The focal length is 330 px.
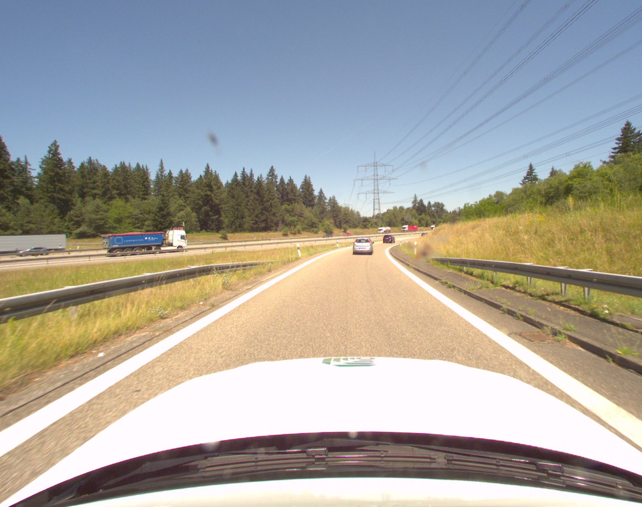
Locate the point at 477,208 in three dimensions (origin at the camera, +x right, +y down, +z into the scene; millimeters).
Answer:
(24342, -6881, 48354)

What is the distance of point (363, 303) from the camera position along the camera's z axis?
7.59 m

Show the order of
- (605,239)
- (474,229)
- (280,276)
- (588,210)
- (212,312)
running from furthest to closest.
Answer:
(474,229)
(588,210)
(280,276)
(605,239)
(212,312)

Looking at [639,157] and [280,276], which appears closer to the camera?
[280,276]

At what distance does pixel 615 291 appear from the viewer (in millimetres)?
4892

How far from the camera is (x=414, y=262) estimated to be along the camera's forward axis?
17.5 meters

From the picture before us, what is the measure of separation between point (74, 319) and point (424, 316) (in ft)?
19.4

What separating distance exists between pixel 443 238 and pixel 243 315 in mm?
25939

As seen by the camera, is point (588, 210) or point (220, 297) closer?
point (220, 297)

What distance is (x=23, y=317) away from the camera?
453cm

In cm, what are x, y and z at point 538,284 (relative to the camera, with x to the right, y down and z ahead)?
(533, 76, 765)

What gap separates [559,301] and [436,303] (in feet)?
7.91

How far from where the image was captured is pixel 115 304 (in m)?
6.57

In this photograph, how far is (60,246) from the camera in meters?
67.1

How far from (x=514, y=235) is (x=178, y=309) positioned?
51.0 feet

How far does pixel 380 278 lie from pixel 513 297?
522cm

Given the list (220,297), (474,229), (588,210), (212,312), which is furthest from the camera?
(474,229)

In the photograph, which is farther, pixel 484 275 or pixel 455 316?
pixel 484 275

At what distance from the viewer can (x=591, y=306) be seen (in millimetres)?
5624

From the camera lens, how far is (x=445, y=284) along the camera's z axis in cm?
1022

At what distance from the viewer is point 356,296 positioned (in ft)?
27.8

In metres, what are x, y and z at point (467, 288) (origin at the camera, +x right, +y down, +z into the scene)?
(4.09, 0.94, 8.81)

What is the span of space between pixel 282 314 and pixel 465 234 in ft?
69.3
